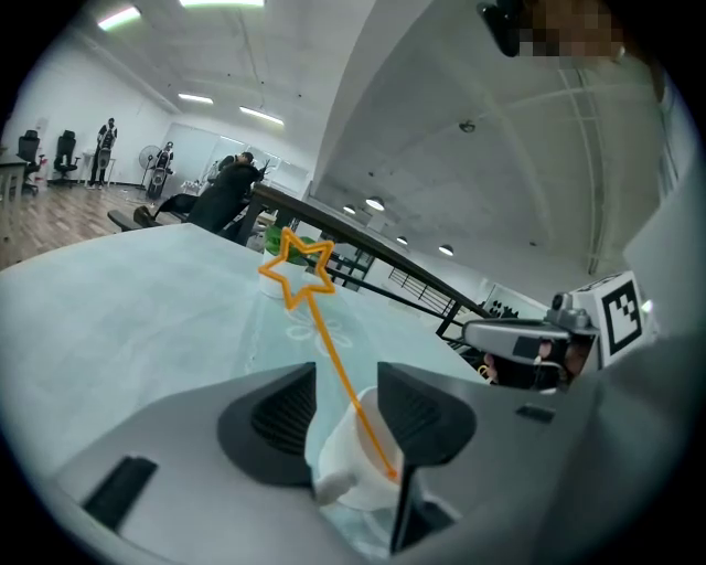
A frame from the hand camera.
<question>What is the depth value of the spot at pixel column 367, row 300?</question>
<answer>73.1 cm</answer>
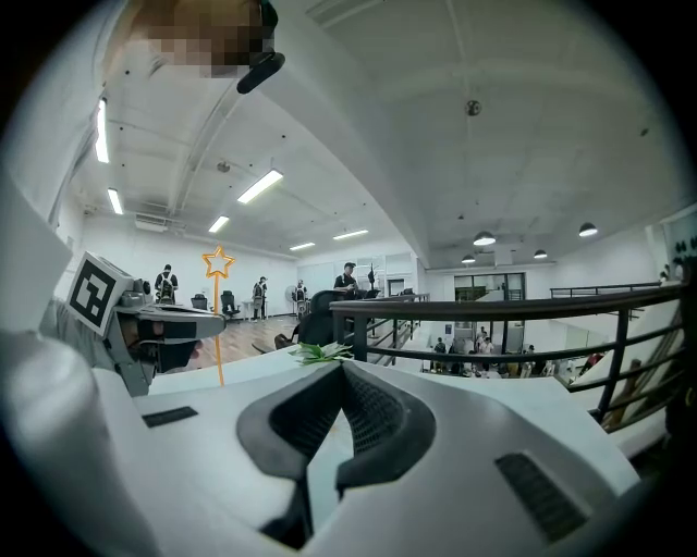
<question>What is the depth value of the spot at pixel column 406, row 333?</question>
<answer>272.0 cm</answer>
